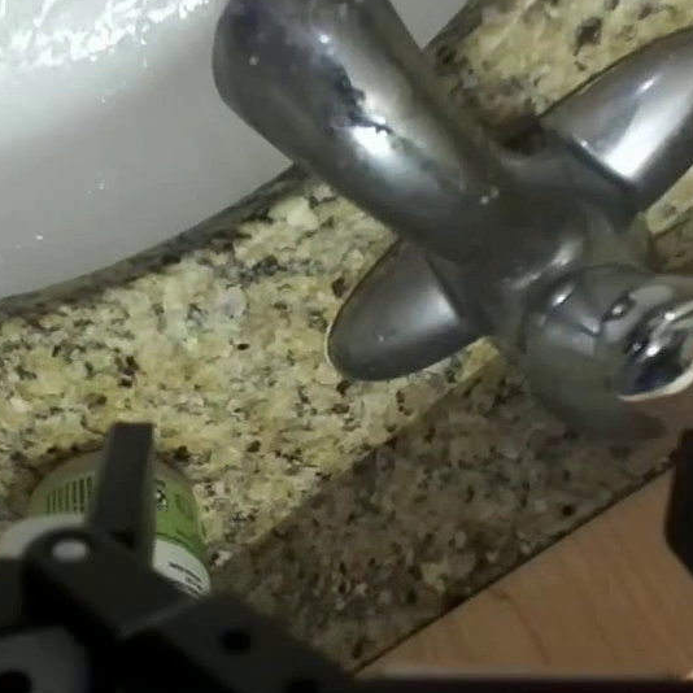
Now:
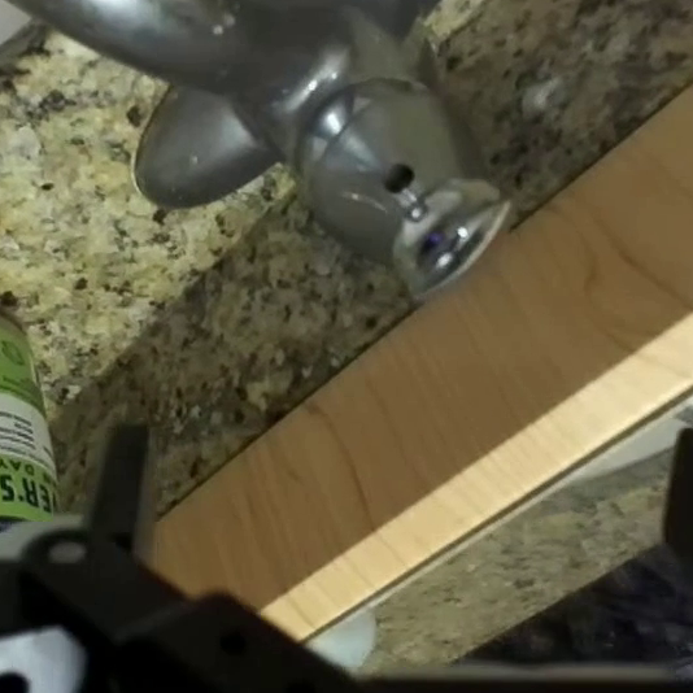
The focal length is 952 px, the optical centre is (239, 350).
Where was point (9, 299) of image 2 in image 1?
[182, 454]
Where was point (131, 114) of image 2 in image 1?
[336, 285]
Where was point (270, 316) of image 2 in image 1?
[450, 496]
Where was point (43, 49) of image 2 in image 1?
[266, 217]
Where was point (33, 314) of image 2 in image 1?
[201, 472]
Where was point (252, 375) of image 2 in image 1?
[428, 556]
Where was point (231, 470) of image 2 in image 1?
[401, 653]
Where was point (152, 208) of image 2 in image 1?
[337, 378]
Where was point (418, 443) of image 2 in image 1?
[626, 644]
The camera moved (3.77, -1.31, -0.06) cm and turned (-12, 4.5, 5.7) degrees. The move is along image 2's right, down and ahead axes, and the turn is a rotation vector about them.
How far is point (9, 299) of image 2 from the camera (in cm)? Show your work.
Match in image 1: (182, 454)
Lens distortion: small
Corrected for the turn = (182, 454) rotated by (12, -4.5, -5.7) degrees = (107, 263)
Parallax in x = 107 − 9 = 98 px
Pixels from centre = 107 − 239 = -132 px
Depth = (focal length × move right − pixels from centre × move ahead) / parallax = (952 × 3.77 − (-132) × (-0.06)) / 98 = (3589.04 − 7.92) / 98 = 3581.12 / 98 = 36.5 cm
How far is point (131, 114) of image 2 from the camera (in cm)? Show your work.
Match in image 1: (336, 285)
Lens distortion: small
Corrected for the turn = (336, 285) rotated by (12, -4.5, -5.7) degrees = (246, 74)
Parallax in x = 246 − 131 = 115 px
Pixels from centre = 246 − 239 = 7 px
Depth = (focal length × move right − pixels from centre × move ahead) / parallax = (952 × 3.77 − 7 × (-0.06)) / 115 = (3589.04 − (-0.42)) / 115 = 3589.46 / 115 = 31.2 cm
